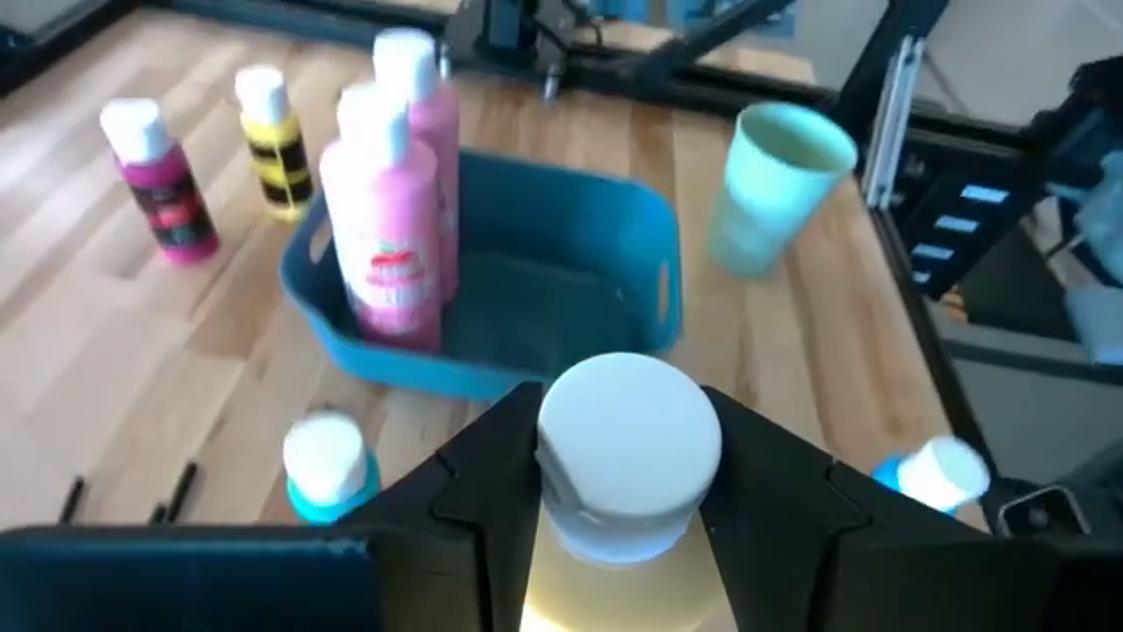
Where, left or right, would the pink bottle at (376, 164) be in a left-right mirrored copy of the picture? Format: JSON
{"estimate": "right"}
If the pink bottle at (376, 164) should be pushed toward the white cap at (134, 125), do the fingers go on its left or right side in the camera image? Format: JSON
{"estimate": "right"}
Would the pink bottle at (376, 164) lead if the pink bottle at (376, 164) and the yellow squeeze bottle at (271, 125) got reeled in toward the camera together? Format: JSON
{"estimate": "yes"}
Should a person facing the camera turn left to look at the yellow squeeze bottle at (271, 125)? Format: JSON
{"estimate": "no"}
